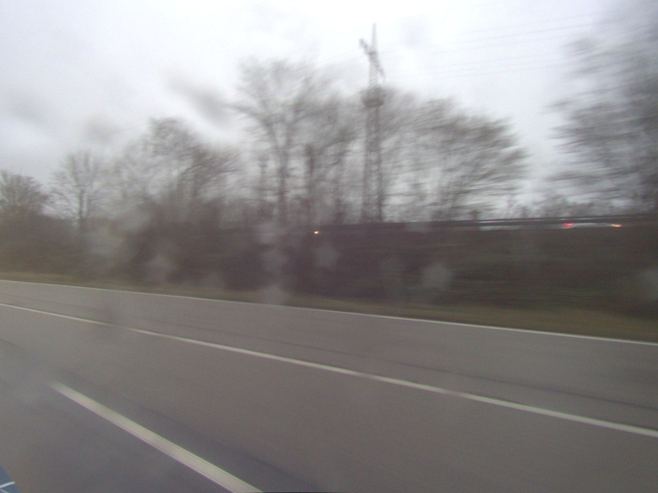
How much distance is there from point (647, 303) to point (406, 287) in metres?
6.29

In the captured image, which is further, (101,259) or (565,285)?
(101,259)

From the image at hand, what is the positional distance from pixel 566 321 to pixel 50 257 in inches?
1209

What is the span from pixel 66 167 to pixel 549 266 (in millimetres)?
49141

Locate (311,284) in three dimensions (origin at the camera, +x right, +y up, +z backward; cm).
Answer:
(-75, -156, -1702)

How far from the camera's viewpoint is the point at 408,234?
16847 mm

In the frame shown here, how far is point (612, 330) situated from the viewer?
763cm

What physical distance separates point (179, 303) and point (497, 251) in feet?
31.8

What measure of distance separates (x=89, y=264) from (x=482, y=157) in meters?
27.1

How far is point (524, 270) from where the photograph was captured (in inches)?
495

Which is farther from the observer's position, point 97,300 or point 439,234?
point 439,234

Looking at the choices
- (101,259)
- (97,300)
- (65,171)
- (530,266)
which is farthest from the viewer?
(65,171)

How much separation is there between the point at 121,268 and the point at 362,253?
1802cm

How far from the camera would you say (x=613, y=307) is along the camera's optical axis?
37.5ft

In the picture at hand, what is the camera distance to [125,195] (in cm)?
3594

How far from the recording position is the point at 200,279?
21303 mm

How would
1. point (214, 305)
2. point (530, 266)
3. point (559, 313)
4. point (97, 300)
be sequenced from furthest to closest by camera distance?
point (530, 266)
point (97, 300)
point (214, 305)
point (559, 313)

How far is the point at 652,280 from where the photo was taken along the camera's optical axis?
37.0 ft

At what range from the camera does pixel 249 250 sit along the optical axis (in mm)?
20911

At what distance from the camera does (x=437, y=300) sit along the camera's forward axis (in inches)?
521

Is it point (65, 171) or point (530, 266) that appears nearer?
point (530, 266)

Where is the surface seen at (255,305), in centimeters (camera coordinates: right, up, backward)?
(-193, -150, -1057)

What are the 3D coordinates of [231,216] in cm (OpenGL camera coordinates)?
(-519, 156, -2153)
